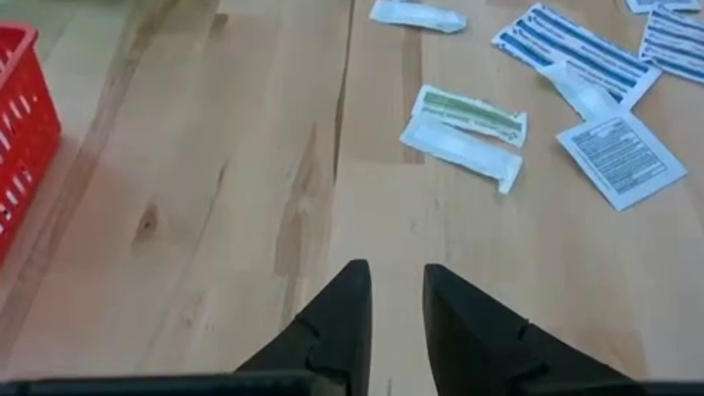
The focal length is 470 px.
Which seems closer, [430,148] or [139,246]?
[139,246]

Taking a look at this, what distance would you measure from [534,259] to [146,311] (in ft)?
0.545

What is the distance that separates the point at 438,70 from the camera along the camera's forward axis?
272 mm

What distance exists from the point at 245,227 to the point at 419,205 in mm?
81

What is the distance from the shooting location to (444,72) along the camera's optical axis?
10.64 inches

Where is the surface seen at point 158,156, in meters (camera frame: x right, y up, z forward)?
(-0.097, 0.021, 0.234)

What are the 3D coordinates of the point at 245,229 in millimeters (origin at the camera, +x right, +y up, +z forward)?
(-48, -14, 212)

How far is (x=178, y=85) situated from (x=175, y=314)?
133 mm

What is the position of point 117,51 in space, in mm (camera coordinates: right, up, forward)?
(-138, 87, 277)

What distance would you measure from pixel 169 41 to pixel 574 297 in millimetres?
260

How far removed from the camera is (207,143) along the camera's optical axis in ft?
0.785

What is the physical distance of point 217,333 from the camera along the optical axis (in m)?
0.186

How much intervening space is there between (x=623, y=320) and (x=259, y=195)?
168mm

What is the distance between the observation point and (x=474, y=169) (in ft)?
0.762

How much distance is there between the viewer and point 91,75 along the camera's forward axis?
0.265 metres

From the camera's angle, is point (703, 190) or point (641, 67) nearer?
point (703, 190)

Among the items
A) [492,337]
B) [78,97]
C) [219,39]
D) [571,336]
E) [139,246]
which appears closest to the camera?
[492,337]

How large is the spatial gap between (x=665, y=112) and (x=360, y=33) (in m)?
0.180

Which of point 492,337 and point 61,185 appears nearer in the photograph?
point 492,337

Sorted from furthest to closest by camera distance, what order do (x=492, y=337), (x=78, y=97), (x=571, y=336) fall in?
(x=78, y=97) > (x=571, y=336) > (x=492, y=337)

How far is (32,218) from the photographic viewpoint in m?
0.214

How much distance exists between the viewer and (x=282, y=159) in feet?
0.770

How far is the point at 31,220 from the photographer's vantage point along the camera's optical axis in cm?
21.3
